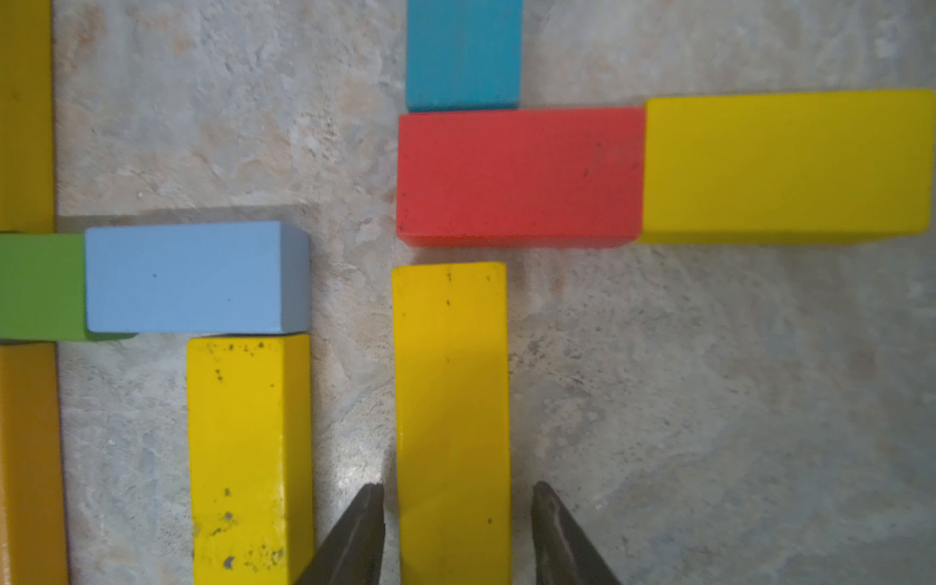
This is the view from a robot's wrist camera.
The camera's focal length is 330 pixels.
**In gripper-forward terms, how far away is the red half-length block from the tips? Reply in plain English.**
The along-axis distance from the fingertips to the red half-length block works out to 26mm.

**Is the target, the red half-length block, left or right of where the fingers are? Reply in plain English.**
With the gripper as reference, the red half-length block sits to the right.

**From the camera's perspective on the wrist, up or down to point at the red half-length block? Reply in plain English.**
In the wrist camera image, pointing straight at the red half-length block requires the gripper to move up.

